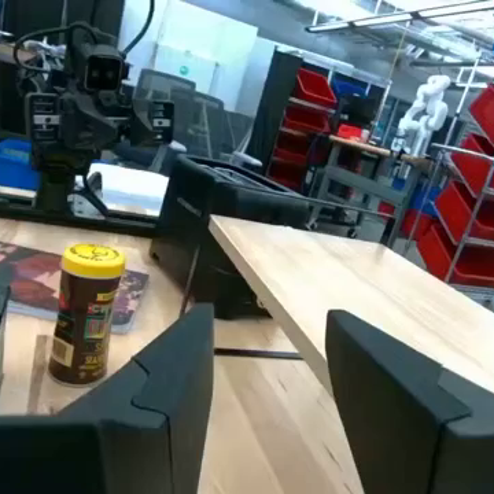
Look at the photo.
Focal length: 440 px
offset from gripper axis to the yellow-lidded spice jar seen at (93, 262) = Left by 116 millimetres / down by 71 millimetres.
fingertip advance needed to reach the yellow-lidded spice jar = 214 millimetres.
